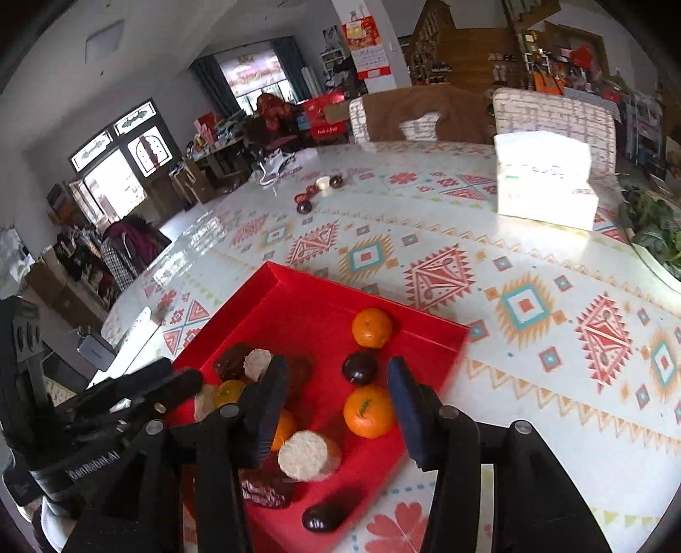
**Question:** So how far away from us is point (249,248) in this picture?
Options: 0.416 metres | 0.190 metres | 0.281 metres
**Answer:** 0.416 metres

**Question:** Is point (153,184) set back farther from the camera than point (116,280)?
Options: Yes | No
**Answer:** Yes

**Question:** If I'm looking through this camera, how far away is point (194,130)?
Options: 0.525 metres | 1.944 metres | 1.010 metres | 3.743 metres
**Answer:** 3.743 metres

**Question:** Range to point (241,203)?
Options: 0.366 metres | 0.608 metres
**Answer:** 0.608 metres

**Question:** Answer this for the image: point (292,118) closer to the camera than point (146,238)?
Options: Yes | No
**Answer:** No

